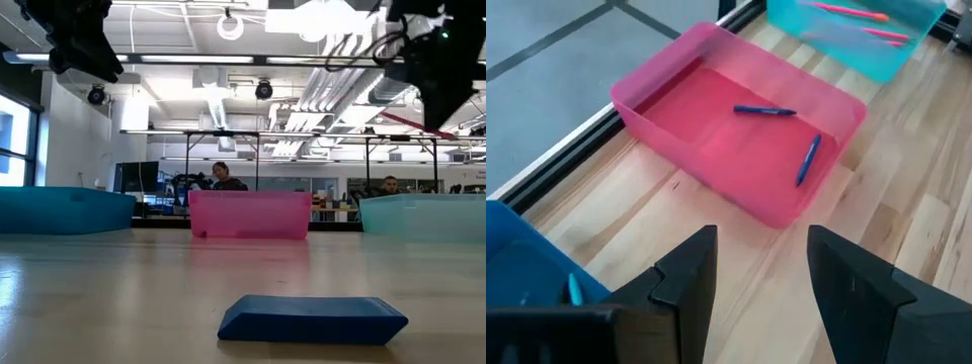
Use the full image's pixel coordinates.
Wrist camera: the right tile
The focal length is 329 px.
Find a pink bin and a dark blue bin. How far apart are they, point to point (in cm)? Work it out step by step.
Pink bin: pixel (665, 86), depth ≈ 45.4 cm
Dark blue bin: pixel (498, 260), depth ≈ 32.5 cm
Difference in the image plane ≈ 25.4 cm
Depth difference = 45.4 - 32.5 = 12.9 cm
Total distance = sqrt(difference in the image plane^2 + depth difference^2) = sqrt(25.4^2 + 12.9^2) = 28.5 cm
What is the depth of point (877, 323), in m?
0.07
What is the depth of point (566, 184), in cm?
37.8
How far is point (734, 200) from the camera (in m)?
0.39
